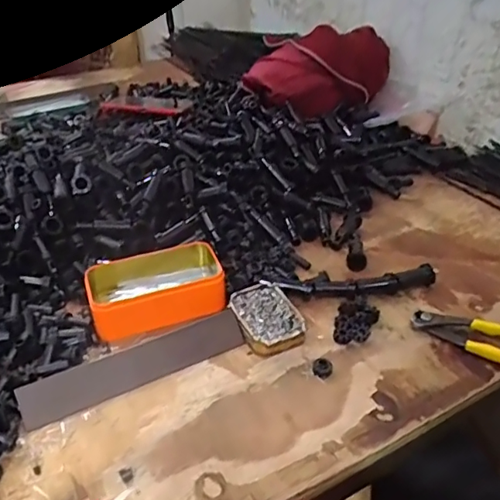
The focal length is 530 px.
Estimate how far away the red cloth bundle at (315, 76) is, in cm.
91.7
